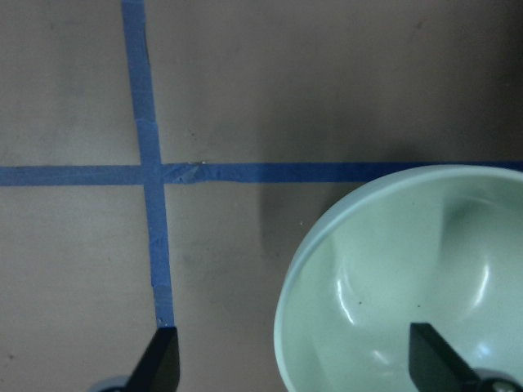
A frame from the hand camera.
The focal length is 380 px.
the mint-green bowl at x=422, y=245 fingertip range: 8.3 centimetres
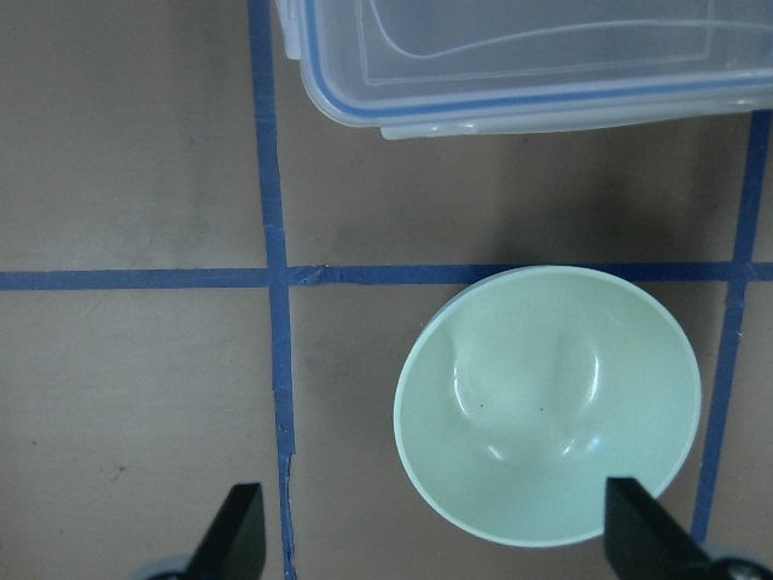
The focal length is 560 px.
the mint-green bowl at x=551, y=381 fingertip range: 15.7 centimetres
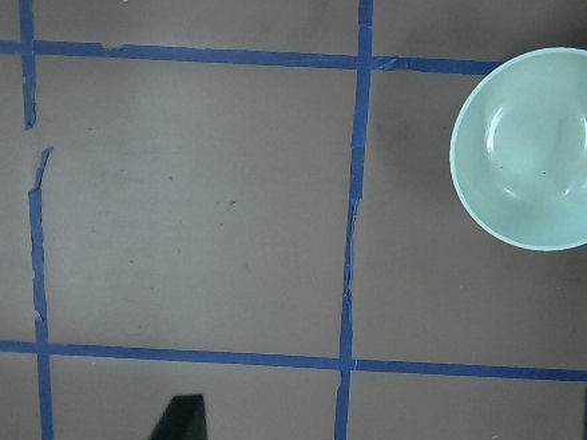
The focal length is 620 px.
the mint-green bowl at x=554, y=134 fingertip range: 34.2 centimetres
